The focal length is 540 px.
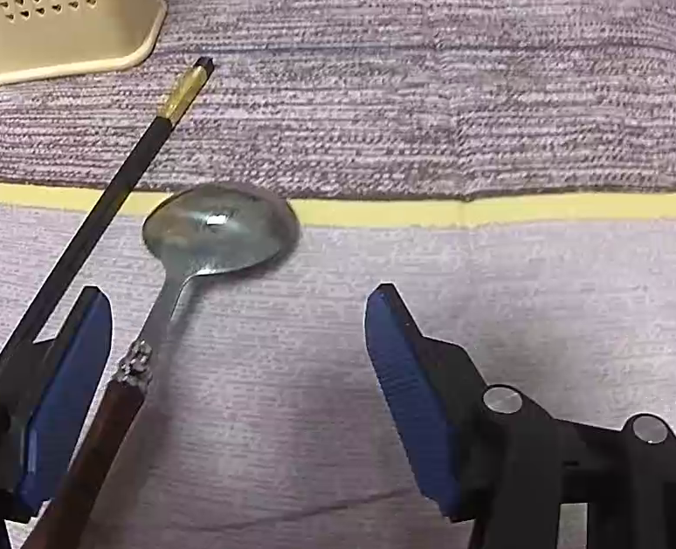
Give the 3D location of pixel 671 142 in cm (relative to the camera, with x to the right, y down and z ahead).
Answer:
(13.3, -4.2, 17.7)

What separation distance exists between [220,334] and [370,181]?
0.234 feet

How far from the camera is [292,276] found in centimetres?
15.9

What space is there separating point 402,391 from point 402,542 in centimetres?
4.7

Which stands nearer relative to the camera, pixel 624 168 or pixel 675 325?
pixel 675 325

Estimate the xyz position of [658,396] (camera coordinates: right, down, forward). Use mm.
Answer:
(91, 39, 130)

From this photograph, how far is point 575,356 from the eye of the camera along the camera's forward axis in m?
0.139

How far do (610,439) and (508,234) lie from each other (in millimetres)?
90

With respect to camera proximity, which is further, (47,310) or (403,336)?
(47,310)

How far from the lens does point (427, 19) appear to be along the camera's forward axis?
22.8cm

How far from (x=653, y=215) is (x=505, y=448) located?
4.93 inches

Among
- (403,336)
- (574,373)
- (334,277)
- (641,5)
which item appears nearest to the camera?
(403,336)

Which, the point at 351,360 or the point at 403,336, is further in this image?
the point at 351,360

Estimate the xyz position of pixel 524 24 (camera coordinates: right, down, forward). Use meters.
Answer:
(0.092, -0.110, 0.221)

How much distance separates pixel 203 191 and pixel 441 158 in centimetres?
8.2

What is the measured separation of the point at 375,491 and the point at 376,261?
0.222 feet

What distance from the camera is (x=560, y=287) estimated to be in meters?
0.151

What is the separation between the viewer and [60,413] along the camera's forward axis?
0.263 ft

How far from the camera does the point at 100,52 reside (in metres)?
0.214

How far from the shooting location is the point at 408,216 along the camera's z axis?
170 millimetres

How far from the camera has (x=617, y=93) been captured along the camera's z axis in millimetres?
193

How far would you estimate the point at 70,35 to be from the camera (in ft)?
0.666

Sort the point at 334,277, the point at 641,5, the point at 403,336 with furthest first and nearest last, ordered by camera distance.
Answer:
1. the point at 641,5
2. the point at 334,277
3. the point at 403,336
